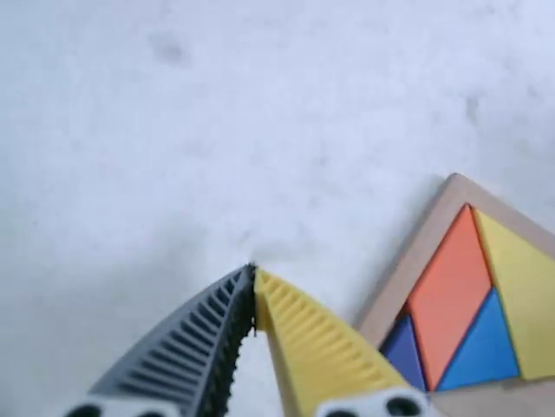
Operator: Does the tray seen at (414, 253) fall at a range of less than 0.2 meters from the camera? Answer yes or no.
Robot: yes
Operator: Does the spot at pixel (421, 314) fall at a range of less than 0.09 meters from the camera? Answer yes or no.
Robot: no
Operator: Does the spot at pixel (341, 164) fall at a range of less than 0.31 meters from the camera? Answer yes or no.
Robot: yes
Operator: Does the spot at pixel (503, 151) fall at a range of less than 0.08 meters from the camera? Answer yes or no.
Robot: no
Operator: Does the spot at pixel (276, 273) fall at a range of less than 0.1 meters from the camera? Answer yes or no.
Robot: no
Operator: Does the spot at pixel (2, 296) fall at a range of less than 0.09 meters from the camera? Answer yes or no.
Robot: no
